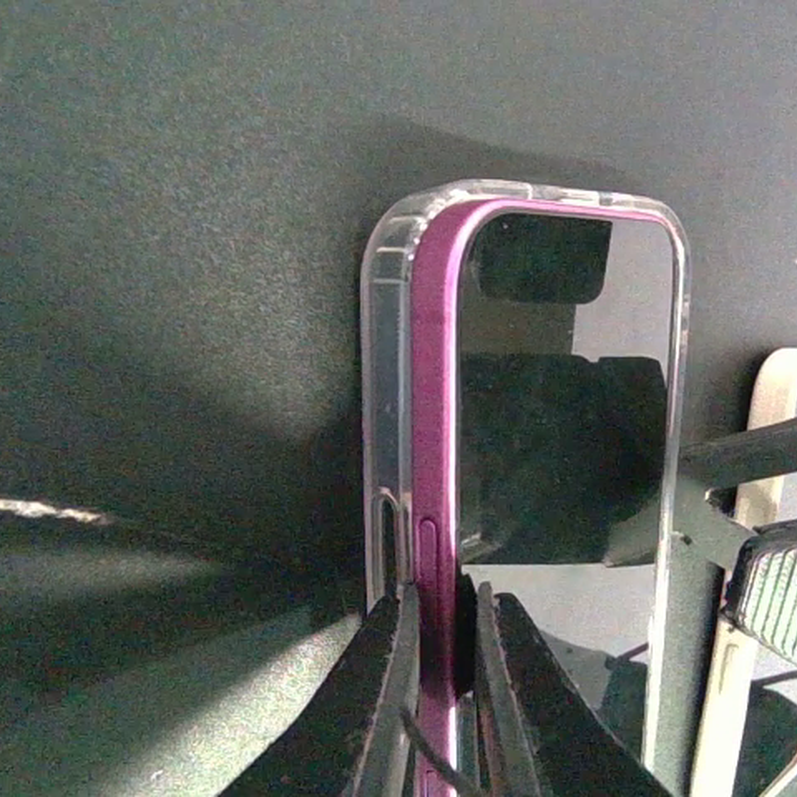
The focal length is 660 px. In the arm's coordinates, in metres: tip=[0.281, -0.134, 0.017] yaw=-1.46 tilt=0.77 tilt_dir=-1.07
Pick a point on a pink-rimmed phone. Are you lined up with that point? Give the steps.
Pink-rimmed phone: pixel (415, 283)
Going straight down, the gripper lands at: (446, 629)
Offset right in the image ≈ -0.004 m
Offset up in the image ≈ 0.050 m
Image right, in the arm's axes = (cos(yaw), sin(yaw)) = (cos(-1.46), sin(-1.46)) = (0.111, -0.994)
Image up, in the arm's axes = (-sin(yaw), cos(yaw)) = (0.994, 0.111)
Move = offset right × image right + offset up × image up = -0.004 × (0.111, -0.994) + 0.050 × (0.994, 0.111) = (0.049, 0.010) m
Goal = tip + move = (0.281, -0.134) + (0.049, 0.010) = (0.330, -0.124) m
Distance to move = √(0.049² + 0.010²) = 0.050 m
Lined up (within 0.02 m)? 0.050 ≥ 0.02, so no
